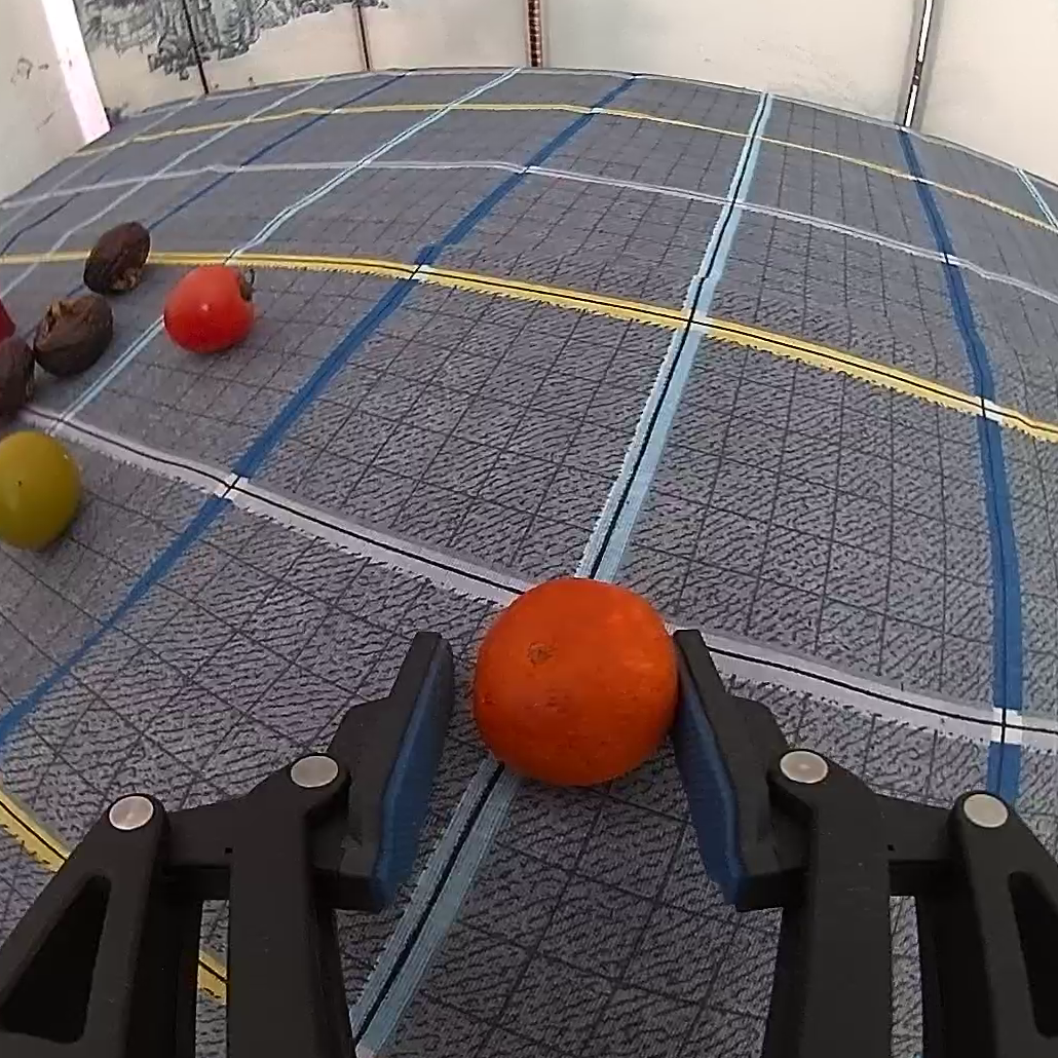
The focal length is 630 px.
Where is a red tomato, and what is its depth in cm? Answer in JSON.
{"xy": [206, 308], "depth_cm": 18.8}
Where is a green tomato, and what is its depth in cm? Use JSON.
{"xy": [26, 488], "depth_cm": 13.5}
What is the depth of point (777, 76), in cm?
62.2
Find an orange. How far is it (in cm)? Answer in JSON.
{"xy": [573, 679], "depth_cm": 9.9}
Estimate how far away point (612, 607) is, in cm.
10.7
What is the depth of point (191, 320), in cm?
18.8
